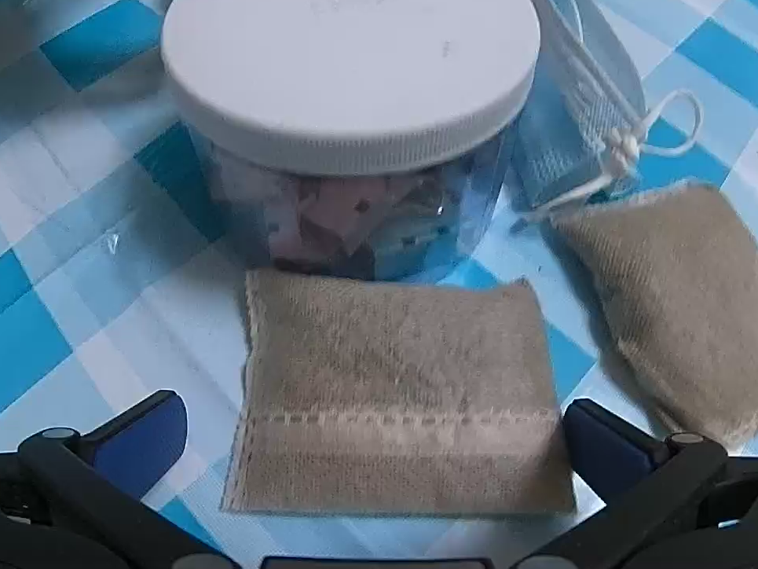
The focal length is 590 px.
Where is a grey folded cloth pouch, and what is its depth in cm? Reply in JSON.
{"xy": [398, 402], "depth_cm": 13.3}
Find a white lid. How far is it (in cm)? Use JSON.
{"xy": [351, 63], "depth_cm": 12.5}
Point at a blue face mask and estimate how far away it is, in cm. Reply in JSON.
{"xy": [586, 97], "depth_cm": 16.7}
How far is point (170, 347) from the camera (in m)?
0.163
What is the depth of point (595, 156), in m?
0.167
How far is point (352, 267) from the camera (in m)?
0.163
